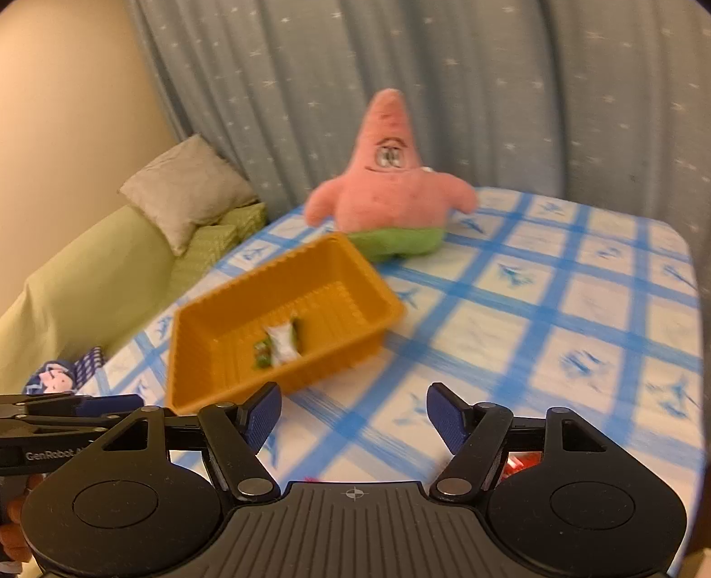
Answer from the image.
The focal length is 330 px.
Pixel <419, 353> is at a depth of 0.363 meters.
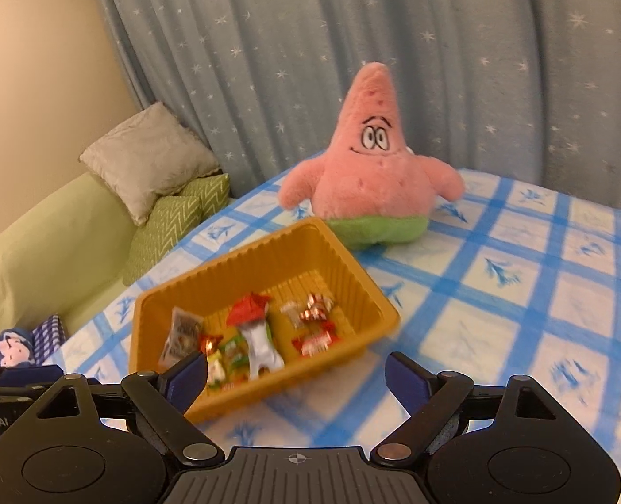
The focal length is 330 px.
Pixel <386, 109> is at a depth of 0.391 meters.
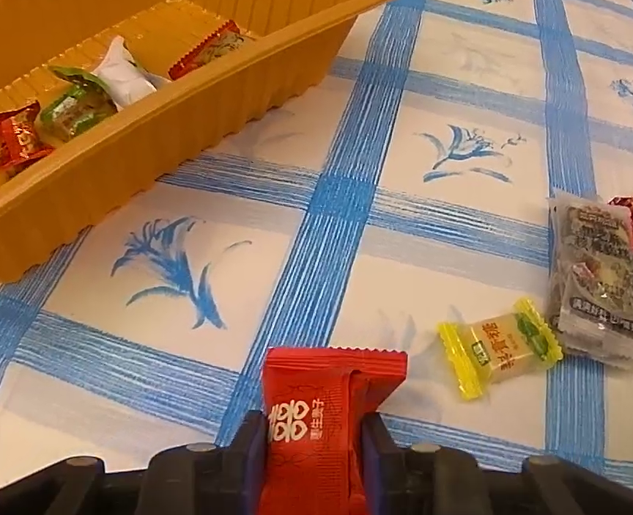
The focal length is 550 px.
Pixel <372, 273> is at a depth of 0.232 meters.
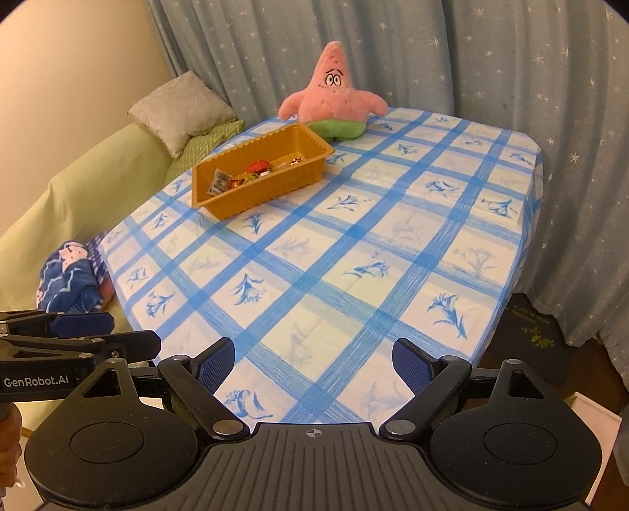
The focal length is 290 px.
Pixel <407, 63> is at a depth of 0.654 meters.
